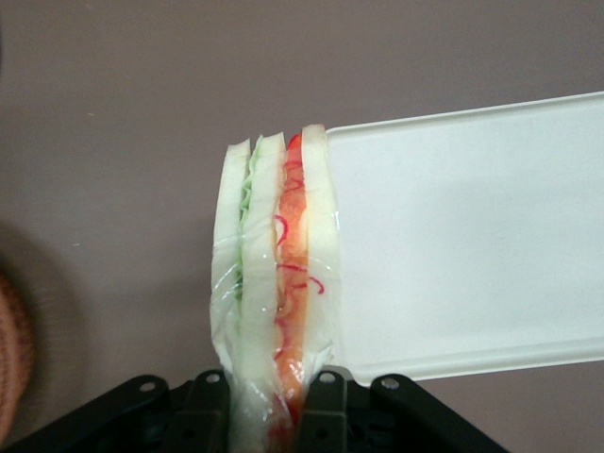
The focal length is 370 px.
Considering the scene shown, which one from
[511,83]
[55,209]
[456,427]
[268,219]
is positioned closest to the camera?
[456,427]

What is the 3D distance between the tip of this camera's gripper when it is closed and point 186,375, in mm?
276

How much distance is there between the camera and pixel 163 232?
38.9cm

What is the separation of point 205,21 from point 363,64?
17.1 centimetres

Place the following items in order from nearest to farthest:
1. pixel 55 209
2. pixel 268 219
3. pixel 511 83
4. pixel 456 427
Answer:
pixel 456 427
pixel 268 219
pixel 511 83
pixel 55 209

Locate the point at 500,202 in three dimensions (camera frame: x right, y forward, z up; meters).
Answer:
(0.200, 0.371, 0.029)

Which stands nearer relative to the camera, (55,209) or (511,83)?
(511,83)

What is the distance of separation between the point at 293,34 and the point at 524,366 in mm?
418

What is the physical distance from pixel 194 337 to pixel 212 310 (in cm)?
28.6

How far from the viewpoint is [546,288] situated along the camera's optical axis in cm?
37.2

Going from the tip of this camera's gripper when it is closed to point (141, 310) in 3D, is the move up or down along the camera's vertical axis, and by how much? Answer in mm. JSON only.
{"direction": "down", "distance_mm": 33}

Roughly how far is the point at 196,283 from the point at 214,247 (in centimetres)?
25.9

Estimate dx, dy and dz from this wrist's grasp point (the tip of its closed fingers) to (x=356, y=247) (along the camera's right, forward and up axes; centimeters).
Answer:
(6.5, 21.2, 3.6)

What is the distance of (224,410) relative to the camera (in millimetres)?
105

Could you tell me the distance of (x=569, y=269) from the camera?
1.216 ft

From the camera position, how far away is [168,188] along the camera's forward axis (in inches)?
15.23

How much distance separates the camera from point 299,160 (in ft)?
0.550

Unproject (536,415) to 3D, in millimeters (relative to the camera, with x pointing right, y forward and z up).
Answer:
(241, 378, -191)

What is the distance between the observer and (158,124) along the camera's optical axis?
0.385 metres

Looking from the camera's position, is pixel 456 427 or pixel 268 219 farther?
pixel 268 219

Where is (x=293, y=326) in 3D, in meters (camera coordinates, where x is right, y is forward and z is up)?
(-0.003, 0.119, -0.031)

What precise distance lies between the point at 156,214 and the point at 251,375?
31.7 cm

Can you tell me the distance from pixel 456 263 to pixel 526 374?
0.136 meters

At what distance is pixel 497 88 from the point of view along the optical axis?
14.53 inches

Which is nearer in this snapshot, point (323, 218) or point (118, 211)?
point (323, 218)

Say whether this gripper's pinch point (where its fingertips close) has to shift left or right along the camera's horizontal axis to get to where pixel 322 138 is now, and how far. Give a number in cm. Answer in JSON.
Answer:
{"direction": "right", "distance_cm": 2.1}

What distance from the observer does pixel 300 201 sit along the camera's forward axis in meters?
0.150
